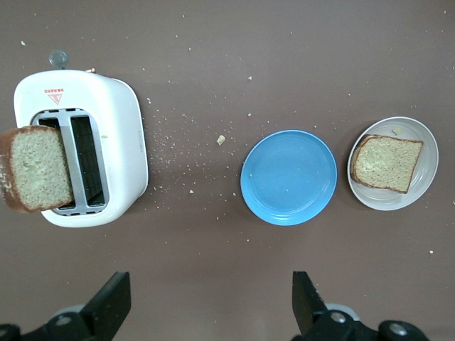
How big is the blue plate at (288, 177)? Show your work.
Physical size ~ 19.7 cm
Edge pixels: (288, 130), (288, 225)
Size in the image = 225 - 130 = 95 px
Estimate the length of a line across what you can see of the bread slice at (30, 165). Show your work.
Physical size ~ 10.1 cm
Edge pixels: (24, 127), (39, 210)
Size in the image = sqrt((39 - 24)**2 + (210 - 127)**2) = 84 px
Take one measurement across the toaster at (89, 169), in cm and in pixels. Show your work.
Physical size ~ 21.5 cm
Edge pixels: (68, 70), (101, 224)
Size in the image = sqrt((101 - 68)**2 + (224 - 70)**2) = 157 px
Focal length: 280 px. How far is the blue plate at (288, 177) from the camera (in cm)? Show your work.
Depth = focal length * physical size / size in the image = 280 * 19.7 / 95 = 58.1 cm
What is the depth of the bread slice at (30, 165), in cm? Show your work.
Depth = focal length * physical size / size in the image = 280 * 10.1 / 84 = 33.7 cm
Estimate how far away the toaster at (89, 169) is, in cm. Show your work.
Depth = focal length * physical size / size in the image = 280 * 21.5 / 157 = 38.3 cm
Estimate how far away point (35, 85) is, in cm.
35.3
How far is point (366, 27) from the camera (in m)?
0.527
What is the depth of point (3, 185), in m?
0.298
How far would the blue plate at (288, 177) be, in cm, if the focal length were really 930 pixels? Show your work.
Depth = focal length * physical size / size in the image = 930 * 19.7 / 95 = 192.9 cm
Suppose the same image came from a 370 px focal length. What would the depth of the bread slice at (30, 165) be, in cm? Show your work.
Depth = focal length * physical size / size in the image = 370 * 10.1 / 84 = 44.5 cm
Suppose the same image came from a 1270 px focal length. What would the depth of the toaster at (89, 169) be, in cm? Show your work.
Depth = focal length * physical size / size in the image = 1270 * 21.5 / 157 = 173.9 cm
